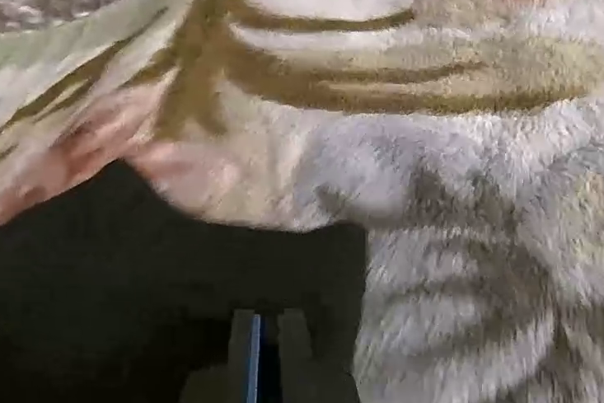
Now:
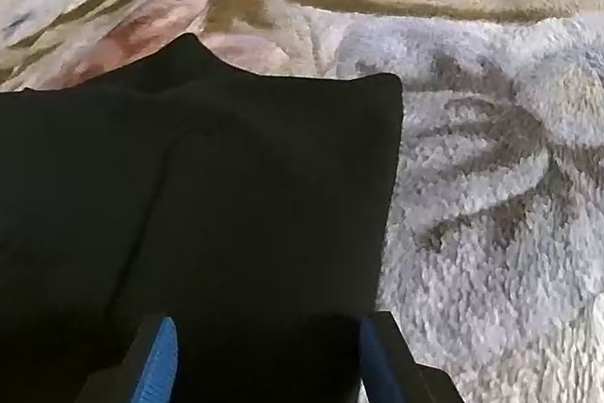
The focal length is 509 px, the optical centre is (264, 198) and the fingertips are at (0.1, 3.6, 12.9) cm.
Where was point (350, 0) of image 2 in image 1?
[316, 90]
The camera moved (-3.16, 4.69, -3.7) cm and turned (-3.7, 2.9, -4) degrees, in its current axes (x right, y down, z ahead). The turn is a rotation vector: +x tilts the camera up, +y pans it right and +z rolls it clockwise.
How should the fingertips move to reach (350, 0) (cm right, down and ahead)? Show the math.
Same point in image 1: (316, 90)
Lens distortion: too large to triangulate
Depth by eye ≈ 26.5 cm
Right of the camera ≈ 4.8 cm
Down from the camera ≈ -11.0 cm
Offset = (right, down, depth) − fingertips = (4.8, -11.0, 26.5) − (0.1, 3.6, 12.9) = (4.7, -14.6, 13.6) cm
Between the fingers? no
